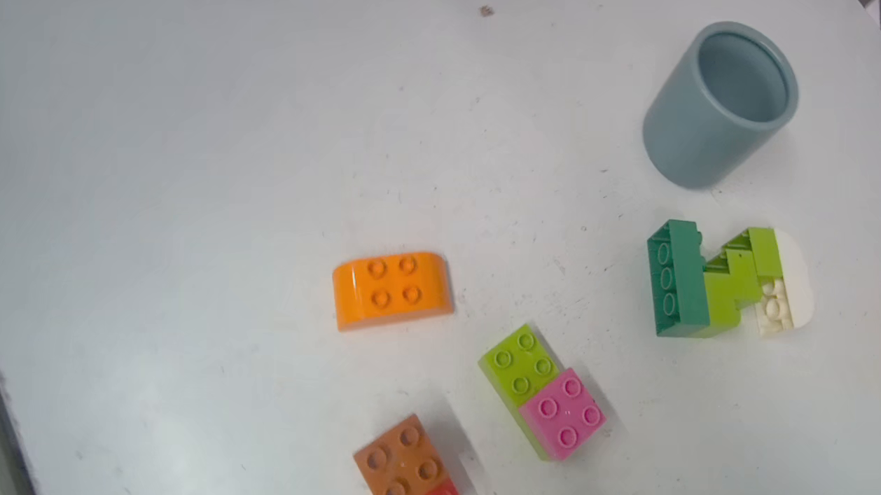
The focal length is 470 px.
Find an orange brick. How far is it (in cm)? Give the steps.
Location: (391, 288)
Endpoints: (335, 297), (448, 279)
Apparent size = sqrt((448 - 335)**2 + (297 - 279)**2) = 114 px
Physical size ~ 6.2 cm
Depth = focal length * physical size / apparent size = 470 * 6.2 / 114 = 25.6 cm
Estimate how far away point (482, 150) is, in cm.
31.3
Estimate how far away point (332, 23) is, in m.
0.312
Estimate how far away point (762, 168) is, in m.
0.374
